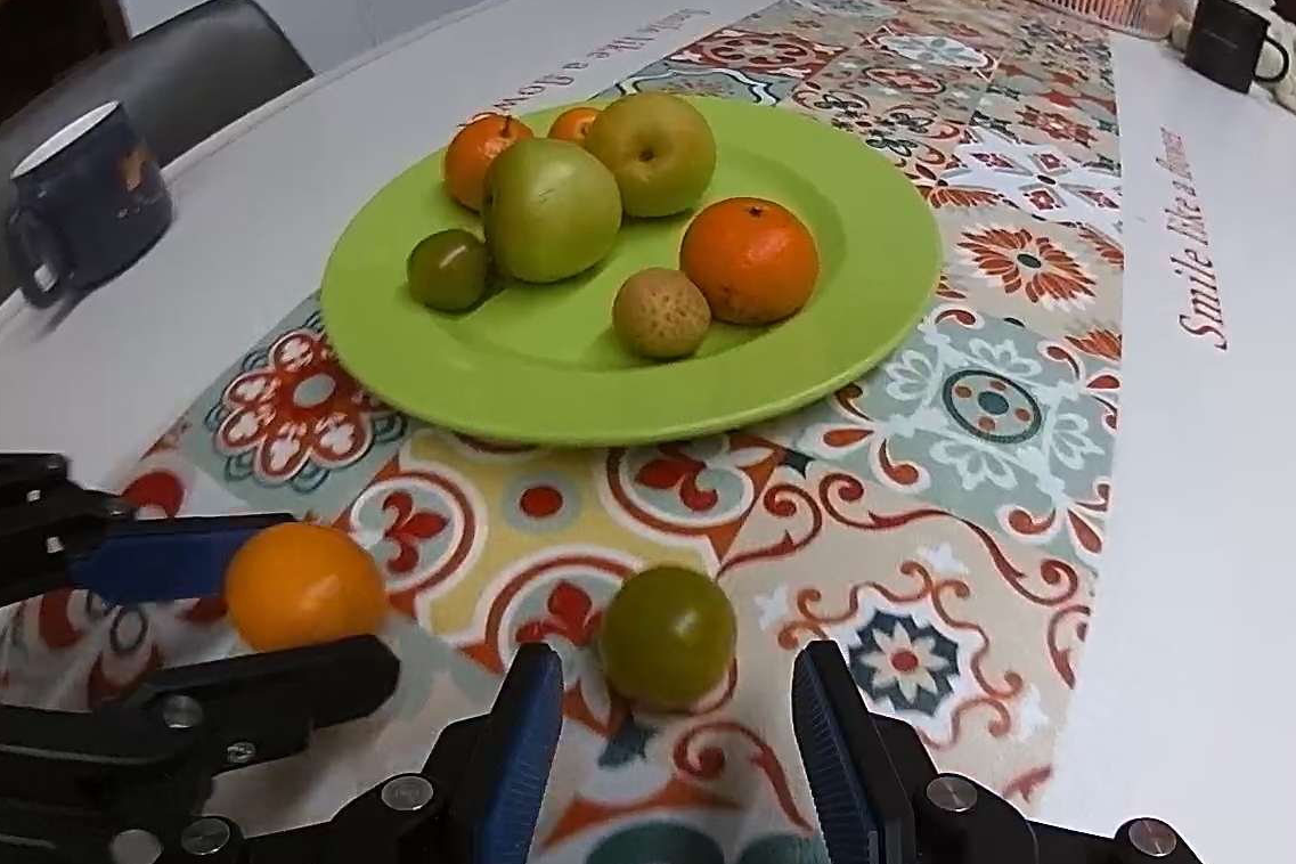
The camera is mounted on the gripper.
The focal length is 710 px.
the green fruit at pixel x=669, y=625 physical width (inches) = 1
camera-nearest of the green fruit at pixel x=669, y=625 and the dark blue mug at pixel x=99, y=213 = green fruit
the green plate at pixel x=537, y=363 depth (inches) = 8
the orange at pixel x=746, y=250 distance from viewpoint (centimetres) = 19
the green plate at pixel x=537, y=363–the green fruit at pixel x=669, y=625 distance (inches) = 4
